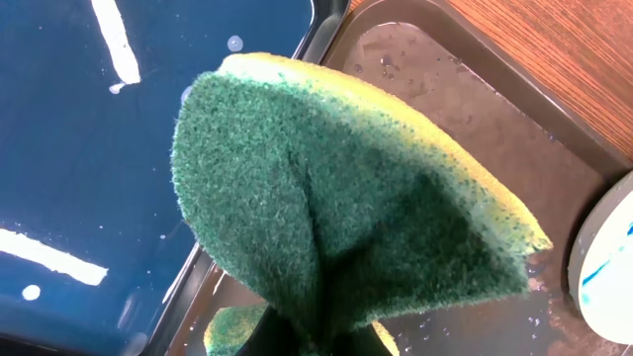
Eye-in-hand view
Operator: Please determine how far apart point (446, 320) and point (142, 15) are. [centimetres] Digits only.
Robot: 28.9
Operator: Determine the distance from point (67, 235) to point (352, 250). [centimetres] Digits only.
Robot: 18.5
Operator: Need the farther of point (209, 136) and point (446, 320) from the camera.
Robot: point (446, 320)
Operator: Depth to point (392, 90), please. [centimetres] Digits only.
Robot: 20.3
